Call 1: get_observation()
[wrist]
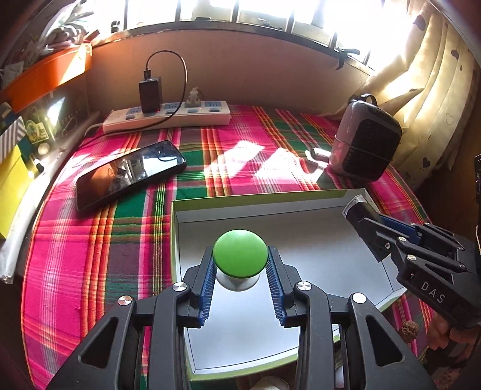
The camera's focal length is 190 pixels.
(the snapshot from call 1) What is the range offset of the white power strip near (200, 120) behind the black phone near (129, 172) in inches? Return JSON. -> {"value_in": 4.0}
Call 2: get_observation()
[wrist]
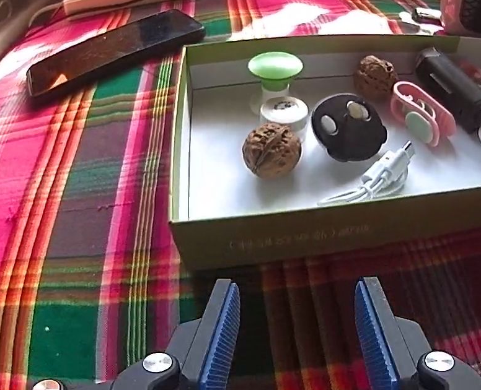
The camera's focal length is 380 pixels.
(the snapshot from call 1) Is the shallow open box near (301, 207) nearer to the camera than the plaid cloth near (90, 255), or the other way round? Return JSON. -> {"value": "plaid cloth"}
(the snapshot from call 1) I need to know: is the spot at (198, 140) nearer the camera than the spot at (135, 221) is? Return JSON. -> {"value": false}
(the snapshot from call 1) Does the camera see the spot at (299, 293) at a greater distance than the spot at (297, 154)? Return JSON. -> {"value": false}
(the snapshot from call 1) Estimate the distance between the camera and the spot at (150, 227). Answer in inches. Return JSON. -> {"value_in": 6.9}
